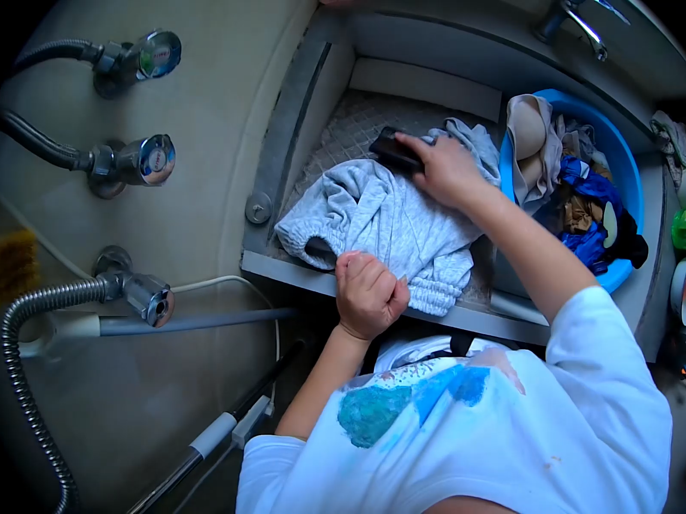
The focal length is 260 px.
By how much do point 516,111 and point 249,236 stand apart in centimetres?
43.9

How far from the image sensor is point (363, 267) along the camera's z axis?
0.30 metres

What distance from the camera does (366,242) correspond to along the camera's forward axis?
1.088 ft

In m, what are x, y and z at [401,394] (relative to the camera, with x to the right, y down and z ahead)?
(0.057, 0.138, 0.236)

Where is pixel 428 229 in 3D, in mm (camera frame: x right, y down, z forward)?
(116, -38, 345)

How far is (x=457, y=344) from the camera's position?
31.7 cm

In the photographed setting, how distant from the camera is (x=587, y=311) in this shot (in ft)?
0.56

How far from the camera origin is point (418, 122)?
447mm

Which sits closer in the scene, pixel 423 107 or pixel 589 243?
pixel 589 243

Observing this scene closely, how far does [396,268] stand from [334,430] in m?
0.20

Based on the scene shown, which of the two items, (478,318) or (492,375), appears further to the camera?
(478,318)

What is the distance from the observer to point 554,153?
0.32 meters

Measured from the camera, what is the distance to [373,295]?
11.41 inches

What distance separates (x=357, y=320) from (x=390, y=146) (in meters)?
0.26

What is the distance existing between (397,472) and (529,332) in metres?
0.30

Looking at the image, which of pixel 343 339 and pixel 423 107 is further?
pixel 423 107

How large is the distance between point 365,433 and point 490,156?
1.394ft

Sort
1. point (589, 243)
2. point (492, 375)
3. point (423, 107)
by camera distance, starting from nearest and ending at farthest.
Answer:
point (492, 375) < point (589, 243) < point (423, 107)

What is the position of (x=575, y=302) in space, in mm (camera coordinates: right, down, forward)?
(239, 46, 191)

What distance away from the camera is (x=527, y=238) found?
0.25m

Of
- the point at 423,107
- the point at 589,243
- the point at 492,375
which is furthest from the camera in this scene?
the point at 423,107

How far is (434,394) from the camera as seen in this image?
218 mm

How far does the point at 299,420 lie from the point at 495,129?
2.118ft
